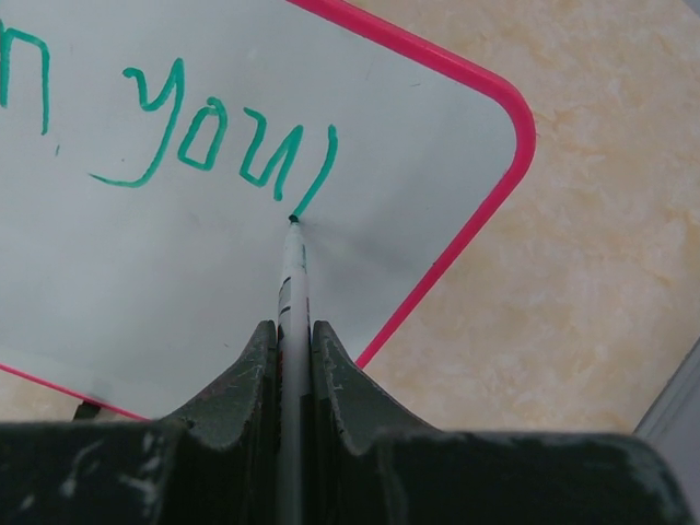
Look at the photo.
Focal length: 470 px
**Question:** Am I right that the spot at pixel (548, 318) is closer to the camera than the spot at pixel (318, 306), or not? (yes/no)
**Answer:** No

**Question:** Am I right that the spot at pixel (294, 108) is closer to the camera than the spot at pixel (172, 185), or not? (yes/no)
**Answer:** Yes

**Question:** Am I right that the spot at pixel (446, 80) is closer to the camera than the spot at pixel (95, 130), or not? (yes/no)
**Answer:** Yes

**Question:** How far does the camera sit from the spot at pixel (439, 36)? [metres]
**Answer:** The depth is 0.40 m.

